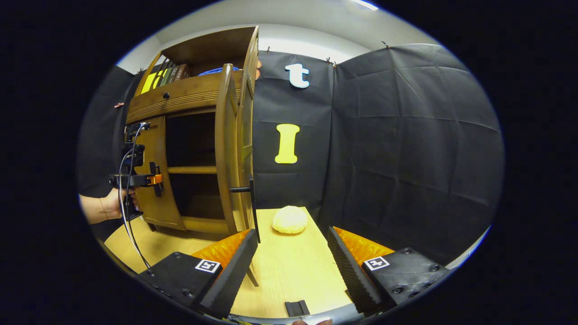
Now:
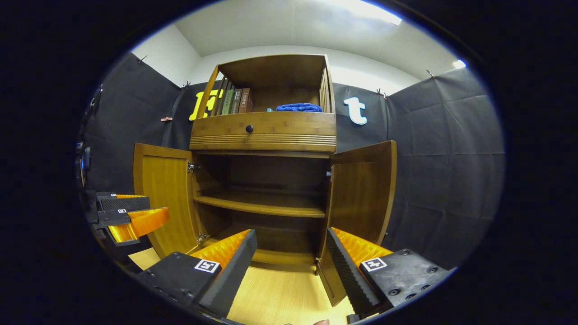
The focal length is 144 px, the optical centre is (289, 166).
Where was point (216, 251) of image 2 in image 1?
on the gripper
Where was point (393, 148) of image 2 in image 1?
moved
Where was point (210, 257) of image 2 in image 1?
on the gripper
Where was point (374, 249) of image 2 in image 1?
on the gripper
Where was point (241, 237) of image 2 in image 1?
on the gripper
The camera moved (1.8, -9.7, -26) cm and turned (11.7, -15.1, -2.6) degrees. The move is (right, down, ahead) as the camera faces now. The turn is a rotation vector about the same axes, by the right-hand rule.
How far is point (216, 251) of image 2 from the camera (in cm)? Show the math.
Same point in image 1: it moves with the camera, so can't triangulate
Depth by eye ≈ 8.8 cm
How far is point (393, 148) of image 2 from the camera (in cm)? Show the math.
Same point in image 1: it moved, so can't triangulate
Depth by eye ≈ 18.6 cm
